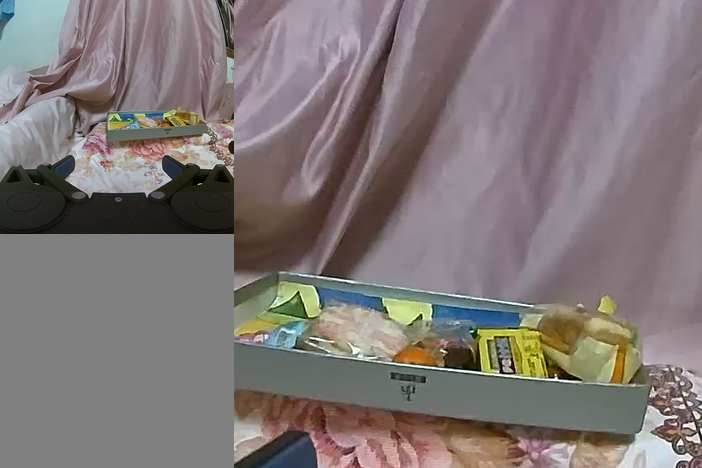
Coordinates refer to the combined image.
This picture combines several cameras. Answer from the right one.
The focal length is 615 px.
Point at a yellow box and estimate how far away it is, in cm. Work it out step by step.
Pixel: (513, 353)
Edge pixels: (476, 353), (544, 353)
Size in pixels = 544 - 476 = 68 px
Actual size ≈ 5.1 cm
Depth = focal length * actual size / size in pixels = 615 * 5.1 / 68 = 46.1 cm
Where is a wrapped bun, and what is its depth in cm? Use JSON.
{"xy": [587, 340], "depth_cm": 43.0}
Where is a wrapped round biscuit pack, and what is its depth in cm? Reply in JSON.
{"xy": [356, 335], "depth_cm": 43.1}
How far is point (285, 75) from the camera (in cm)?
62.6
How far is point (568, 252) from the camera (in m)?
0.716
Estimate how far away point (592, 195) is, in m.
0.700
